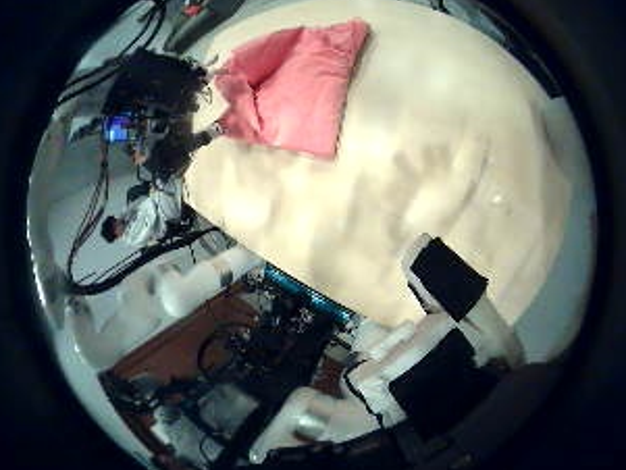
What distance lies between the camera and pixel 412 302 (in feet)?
0.92

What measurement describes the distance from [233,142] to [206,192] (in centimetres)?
22.4

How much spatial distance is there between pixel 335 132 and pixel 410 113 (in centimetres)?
12.9

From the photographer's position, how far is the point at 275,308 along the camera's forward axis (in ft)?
2.30

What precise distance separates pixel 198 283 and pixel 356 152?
446mm

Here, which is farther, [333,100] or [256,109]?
[256,109]

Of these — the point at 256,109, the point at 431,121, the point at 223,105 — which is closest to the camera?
the point at 431,121

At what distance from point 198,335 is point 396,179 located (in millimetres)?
1810

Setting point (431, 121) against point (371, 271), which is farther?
point (371, 271)

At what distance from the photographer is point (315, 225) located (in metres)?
0.33

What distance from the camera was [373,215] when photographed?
0.27 meters

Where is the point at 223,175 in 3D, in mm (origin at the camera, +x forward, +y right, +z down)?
(402, -263, -174)

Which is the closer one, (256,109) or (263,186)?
(256,109)

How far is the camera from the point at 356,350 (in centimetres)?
30.0

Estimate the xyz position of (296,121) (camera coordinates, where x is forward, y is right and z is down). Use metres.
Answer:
(0.213, -0.026, -0.181)

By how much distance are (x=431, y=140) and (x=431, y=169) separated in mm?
47

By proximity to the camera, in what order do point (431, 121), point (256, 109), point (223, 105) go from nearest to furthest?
point (431, 121) < point (256, 109) < point (223, 105)

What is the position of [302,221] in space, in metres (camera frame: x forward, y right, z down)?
(0.336, -0.022, -0.029)

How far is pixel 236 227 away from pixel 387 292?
1.449 feet

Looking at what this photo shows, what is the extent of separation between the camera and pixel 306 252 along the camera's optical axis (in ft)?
1.18

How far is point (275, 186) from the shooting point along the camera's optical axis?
1.101ft

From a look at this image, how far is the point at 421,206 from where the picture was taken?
0.23m

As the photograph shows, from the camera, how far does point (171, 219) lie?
107.3 centimetres
